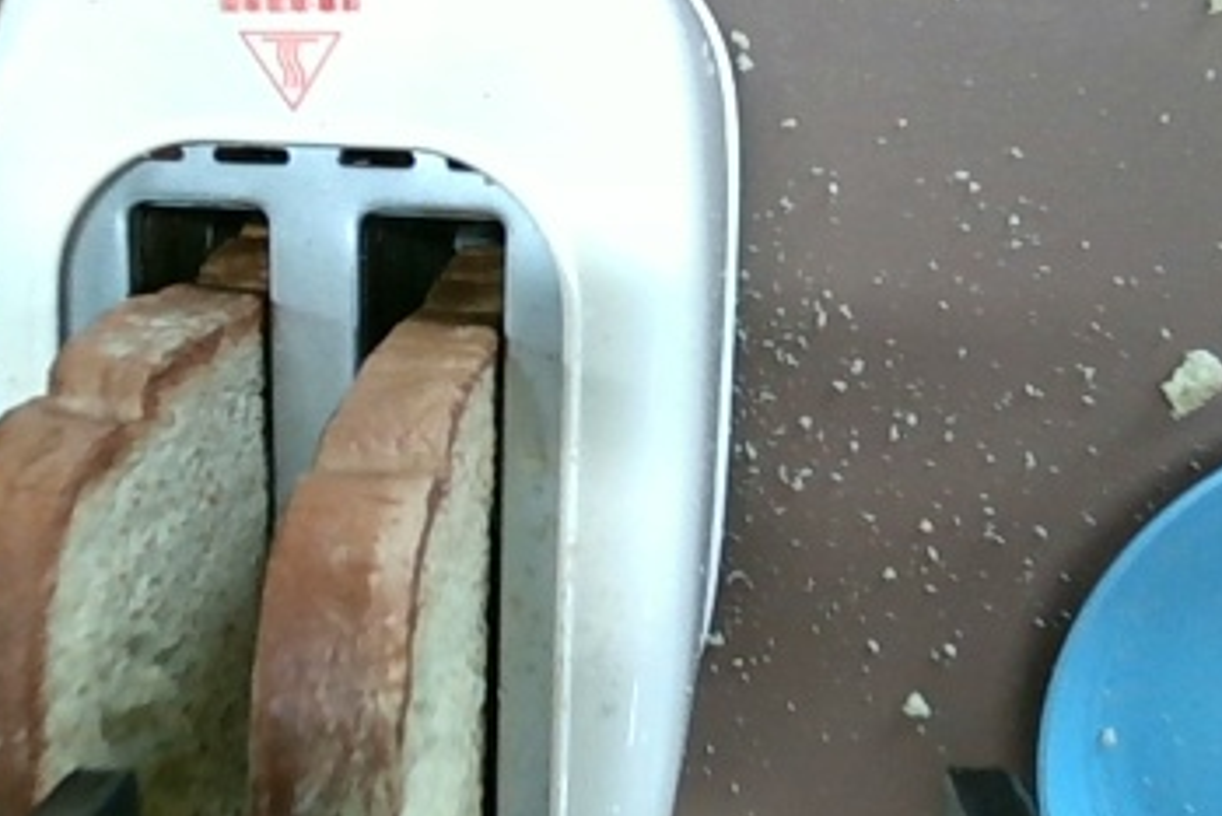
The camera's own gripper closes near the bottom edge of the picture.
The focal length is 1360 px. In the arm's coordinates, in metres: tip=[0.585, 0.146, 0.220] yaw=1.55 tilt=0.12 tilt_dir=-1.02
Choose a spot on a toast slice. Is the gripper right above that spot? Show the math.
Toast slice: at (365, 744)
Going straight down, the gripper lands at: (614, 583)
Error right in the image ≈ -0.021 m
Error up in the image ≈ 0.008 m, after correcting for the viewing angle (in raw pixels, the point is below the landing spot)
Image right, in the arm's axes = (cos(yaw), sin(yaw)) = (cos(1.55), sin(1.55)) = (0.021, 1.000)
Image up, in the arm's axes = (-sin(yaw), cos(yaw)) = (-1.000, 0.021)
Move = error right × image right + error up × image up = -0.021 × (0.021, 1.000) + 0.008 × (-1.000, 0.021) = (-0.008, -0.021) m
Goal = tip + move = (0.585, 0.146) + (-0.008, -0.021) = (0.577, 0.125) m
Distance to move = √((-0.008)² + (-0.021)²) = 0.022 m
Lined up (within 0.02 m)? 0.022 ≥ 0.02, so no
